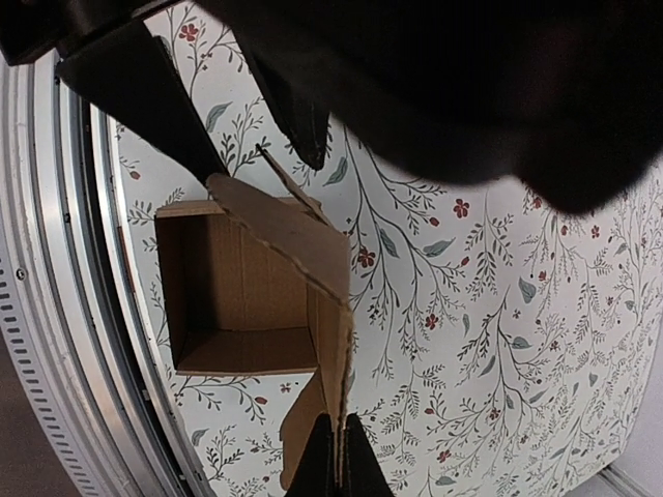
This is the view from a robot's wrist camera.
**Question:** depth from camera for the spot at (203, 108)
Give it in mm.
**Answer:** approx. 242 millimeters

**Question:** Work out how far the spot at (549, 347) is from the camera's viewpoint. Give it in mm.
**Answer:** approx. 348 millimeters

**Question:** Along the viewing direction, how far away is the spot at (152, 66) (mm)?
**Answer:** approx. 61 millimeters

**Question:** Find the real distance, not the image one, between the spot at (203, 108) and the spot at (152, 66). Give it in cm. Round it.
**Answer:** approx. 20 centimeters

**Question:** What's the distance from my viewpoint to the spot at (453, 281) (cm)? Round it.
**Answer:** approx. 31 centimeters

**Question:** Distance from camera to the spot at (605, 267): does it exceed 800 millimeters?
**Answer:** nope

